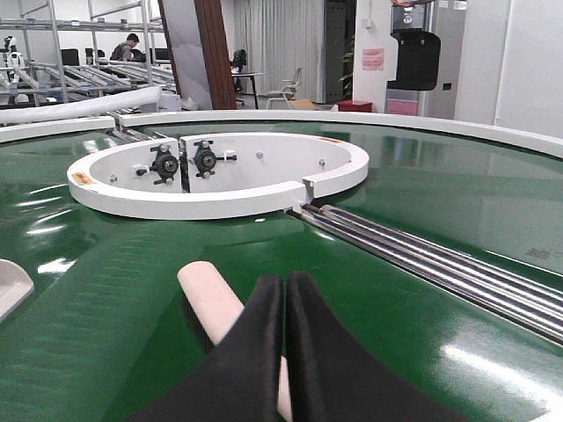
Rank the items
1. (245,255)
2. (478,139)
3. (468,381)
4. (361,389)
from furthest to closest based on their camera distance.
(478,139)
(245,255)
(468,381)
(361,389)

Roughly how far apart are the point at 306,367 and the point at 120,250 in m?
0.572

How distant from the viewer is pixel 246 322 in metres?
0.092

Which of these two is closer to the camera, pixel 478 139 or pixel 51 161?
pixel 51 161

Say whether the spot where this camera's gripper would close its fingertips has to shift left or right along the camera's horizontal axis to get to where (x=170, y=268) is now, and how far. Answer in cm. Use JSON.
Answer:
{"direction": "left", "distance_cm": 14.1}

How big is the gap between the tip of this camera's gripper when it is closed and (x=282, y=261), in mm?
448

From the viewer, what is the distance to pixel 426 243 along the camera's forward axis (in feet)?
1.997

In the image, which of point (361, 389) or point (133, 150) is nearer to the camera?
point (361, 389)

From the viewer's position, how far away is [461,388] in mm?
352

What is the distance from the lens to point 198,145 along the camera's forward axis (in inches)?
46.81

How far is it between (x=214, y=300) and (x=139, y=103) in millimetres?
1824

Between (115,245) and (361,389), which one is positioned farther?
(115,245)

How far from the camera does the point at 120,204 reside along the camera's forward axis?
0.701 meters

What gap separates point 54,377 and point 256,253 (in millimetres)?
279

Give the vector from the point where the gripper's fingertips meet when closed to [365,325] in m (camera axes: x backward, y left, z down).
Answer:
(-0.312, -0.082, 0.097)

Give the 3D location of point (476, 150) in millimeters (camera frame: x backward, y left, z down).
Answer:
(-1174, -518, -126)

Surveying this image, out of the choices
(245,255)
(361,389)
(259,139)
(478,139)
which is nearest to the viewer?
(361,389)

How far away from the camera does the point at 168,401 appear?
6.3cm

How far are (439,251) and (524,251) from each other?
0.115 m

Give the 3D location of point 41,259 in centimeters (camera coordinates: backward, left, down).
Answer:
(-57.6, 31.6, 8.2)

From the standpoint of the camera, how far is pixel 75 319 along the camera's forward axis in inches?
17.59

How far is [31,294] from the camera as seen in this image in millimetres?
493

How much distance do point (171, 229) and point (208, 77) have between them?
161.1cm

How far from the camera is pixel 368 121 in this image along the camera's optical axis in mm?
1634

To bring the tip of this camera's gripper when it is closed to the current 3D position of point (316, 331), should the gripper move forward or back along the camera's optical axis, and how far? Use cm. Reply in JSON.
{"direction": "back", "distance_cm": 3.5}

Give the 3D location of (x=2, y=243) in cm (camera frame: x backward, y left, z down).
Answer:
(-62.5, 40.0, 6.5)

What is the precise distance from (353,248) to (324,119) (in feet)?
3.866
